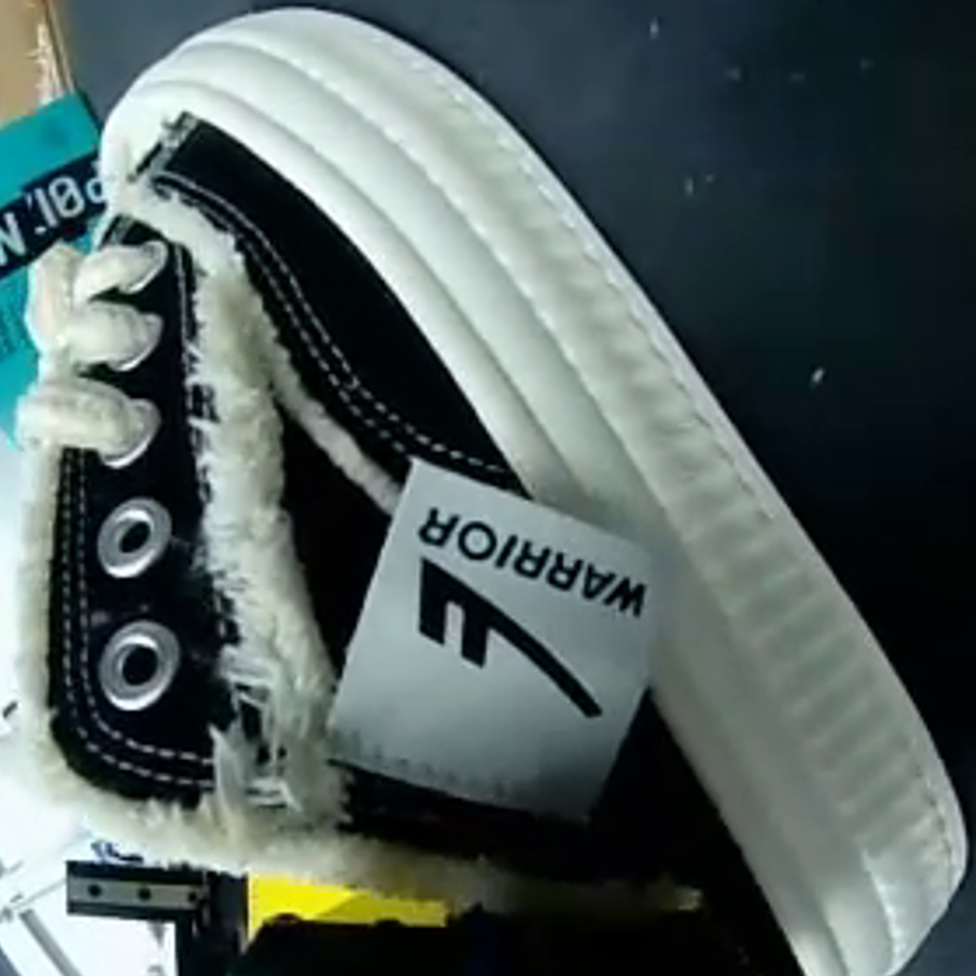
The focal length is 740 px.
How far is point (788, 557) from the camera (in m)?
0.087
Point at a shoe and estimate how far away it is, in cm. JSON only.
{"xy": [337, 281], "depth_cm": 10.4}
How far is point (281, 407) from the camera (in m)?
0.105
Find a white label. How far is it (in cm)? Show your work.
Pixel: (501, 655)
Endpoints: (455, 791), (548, 512)
Span in pixels = sqrt((548 - 455)^2 + (791 - 512)^2) = 294 px
Actual span: about 3.6 cm
Depth = focal length * actual span / span in pixels = 740 * 3.6 / 294 = 9.1 cm
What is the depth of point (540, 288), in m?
0.100
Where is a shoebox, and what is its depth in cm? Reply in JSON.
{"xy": [12, 194], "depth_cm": 37.4}
